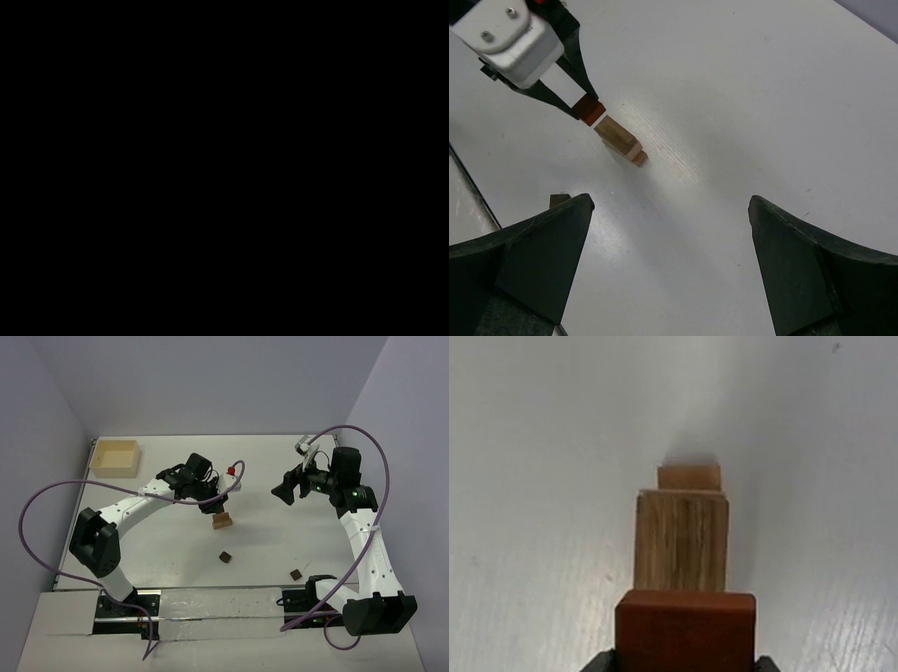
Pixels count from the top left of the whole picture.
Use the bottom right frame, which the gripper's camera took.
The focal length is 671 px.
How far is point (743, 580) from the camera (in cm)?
27.6
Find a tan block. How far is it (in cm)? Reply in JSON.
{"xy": [682, 537], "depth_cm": 21.4}
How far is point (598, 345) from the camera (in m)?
0.26
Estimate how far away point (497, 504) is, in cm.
27.2
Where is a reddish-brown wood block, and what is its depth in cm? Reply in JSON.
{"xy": [685, 662], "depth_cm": 13.7}
